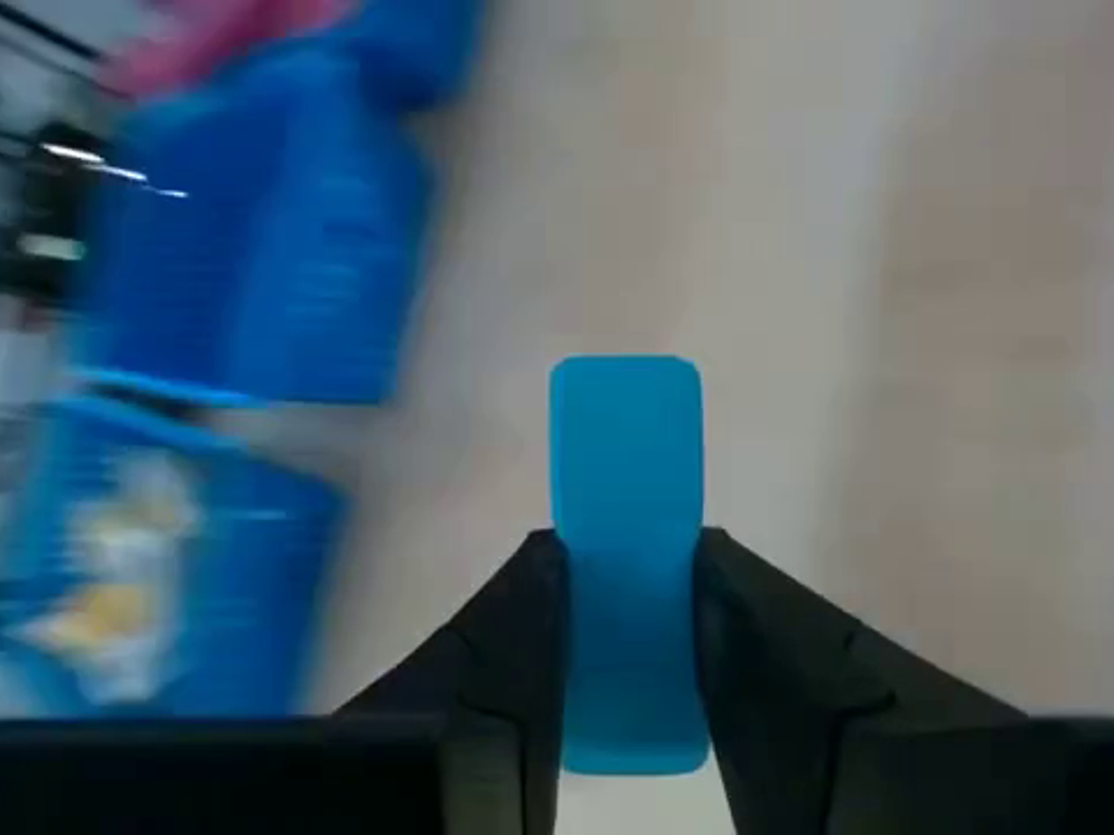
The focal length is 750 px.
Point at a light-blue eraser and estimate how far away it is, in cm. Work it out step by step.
Pixel: (625, 397)
Opposite edges: (624, 357), (633, 774)
Apparent span = sqrt((633 - 624)**2 + (774 - 357)**2) = 417 px
Real span ~ 5.2 cm
Depth = focal length * real span / apparent span = 750 * 5.2 / 417 = 9.4 cm
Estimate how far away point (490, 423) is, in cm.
22.6
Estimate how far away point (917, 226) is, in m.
0.165
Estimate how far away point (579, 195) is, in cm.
22.2
